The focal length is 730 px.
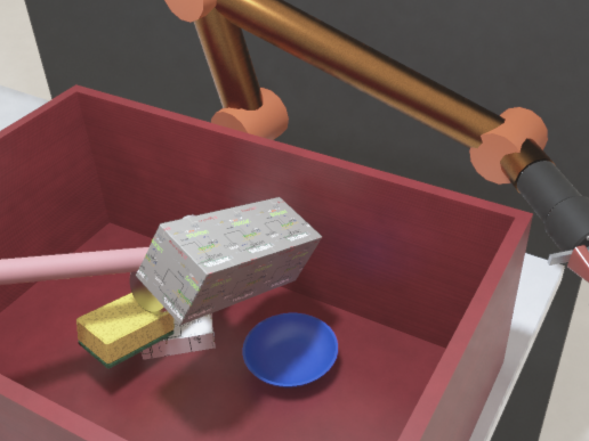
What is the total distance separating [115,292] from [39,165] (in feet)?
0.62

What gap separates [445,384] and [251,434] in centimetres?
29.8

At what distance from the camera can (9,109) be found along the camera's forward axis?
135.7 centimetres

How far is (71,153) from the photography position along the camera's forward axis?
965 mm

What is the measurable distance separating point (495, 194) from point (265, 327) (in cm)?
49.8

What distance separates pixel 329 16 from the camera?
1.15 metres

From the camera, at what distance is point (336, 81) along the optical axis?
3.978 feet

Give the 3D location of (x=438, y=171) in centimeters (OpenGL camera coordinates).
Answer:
(24.1, 8.2, -120.4)

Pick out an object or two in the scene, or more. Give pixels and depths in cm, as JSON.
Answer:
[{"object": "bowl", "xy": [290, 350], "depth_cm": 86.3}, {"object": "sponge", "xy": [121, 331], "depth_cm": 80.0}]

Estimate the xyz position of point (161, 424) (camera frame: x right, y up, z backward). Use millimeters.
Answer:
(-143, -220, -796)

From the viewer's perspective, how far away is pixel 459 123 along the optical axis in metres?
0.93

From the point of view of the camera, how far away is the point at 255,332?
862 mm

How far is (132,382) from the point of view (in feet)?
2.76

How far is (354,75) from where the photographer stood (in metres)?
0.93

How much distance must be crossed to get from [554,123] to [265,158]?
0.47 metres

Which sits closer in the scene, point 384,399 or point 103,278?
point 384,399
